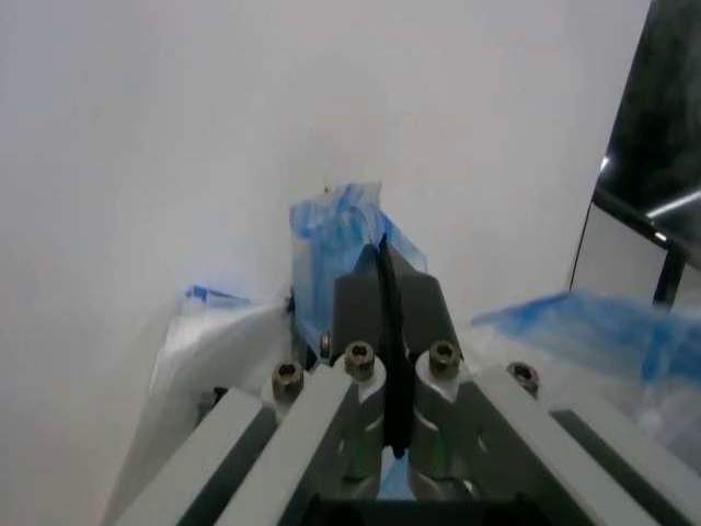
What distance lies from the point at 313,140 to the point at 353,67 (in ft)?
0.305

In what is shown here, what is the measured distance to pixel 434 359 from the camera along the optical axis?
0.085 metres

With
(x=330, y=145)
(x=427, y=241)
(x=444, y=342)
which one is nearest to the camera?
(x=444, y=342)

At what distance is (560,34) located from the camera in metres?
0.638

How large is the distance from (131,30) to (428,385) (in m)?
0.423

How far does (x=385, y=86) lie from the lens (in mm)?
495

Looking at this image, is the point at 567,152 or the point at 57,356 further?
the point at 567,152

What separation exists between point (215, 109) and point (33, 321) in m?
0.248

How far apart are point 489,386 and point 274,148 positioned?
0.407 m

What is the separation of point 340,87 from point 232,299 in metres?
0.247

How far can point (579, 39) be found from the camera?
0.663 metres

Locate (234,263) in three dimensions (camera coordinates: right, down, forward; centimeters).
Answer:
(-14.0, -0.2, 43.4)

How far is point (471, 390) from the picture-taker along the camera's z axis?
75 millimetres

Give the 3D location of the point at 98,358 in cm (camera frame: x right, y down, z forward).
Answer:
(-27.5, 7.6, 38.3)

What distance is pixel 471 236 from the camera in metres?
0.592

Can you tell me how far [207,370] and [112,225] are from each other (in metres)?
0.154

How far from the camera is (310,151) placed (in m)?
0.460

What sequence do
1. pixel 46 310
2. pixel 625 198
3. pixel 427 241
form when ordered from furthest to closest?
pixel 625 198, pixel 427 241, pixel 46 310

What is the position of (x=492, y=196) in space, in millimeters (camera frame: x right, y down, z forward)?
(243, -87, 602)

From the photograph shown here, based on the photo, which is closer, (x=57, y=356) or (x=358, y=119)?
(x=57, y=356)

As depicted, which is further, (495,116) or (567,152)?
(567,152)

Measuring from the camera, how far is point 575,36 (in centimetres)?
65.6

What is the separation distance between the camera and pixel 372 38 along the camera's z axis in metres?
0.480
